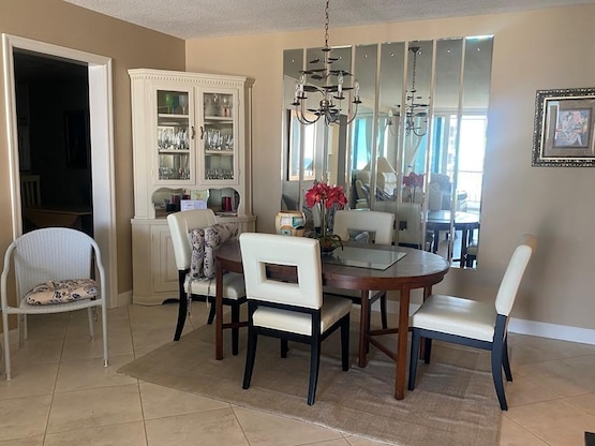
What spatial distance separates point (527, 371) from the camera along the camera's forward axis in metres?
3.05

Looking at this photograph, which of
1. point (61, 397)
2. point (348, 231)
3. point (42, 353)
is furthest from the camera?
point (348, 231)

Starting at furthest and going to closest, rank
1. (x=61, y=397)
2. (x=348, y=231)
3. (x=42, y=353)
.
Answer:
(x=348, y=231) → (x=42, y=353) → (x=61, y=397)

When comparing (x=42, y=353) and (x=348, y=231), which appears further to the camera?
(x=348, y=231)

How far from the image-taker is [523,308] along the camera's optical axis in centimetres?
376

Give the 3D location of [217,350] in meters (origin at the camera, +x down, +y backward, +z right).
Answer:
(0.84, -3.16, -0.53)

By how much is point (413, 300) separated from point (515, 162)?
4.69 feet

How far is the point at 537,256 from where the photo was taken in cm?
368

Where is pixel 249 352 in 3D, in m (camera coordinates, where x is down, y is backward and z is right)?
(0.75, -2.75, -0.28)

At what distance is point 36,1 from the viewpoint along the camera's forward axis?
11.0 ft

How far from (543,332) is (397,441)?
2049 millimetres

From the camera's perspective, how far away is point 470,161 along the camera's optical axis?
3841mm

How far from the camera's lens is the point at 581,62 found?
11.2 ft

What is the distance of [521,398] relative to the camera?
270cm

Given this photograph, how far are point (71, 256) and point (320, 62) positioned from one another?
2633mm

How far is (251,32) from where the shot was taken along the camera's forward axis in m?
4.44

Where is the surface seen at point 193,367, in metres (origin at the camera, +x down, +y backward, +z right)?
(0.92, -3.03, -0.66)

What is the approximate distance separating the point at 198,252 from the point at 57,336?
134 cm

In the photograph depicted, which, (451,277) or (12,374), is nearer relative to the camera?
(12,374)

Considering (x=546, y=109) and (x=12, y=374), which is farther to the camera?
(x=546, y=109)

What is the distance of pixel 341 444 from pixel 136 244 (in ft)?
8.93

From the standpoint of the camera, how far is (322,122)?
4379 mm

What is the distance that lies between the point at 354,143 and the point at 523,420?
8.40 ft
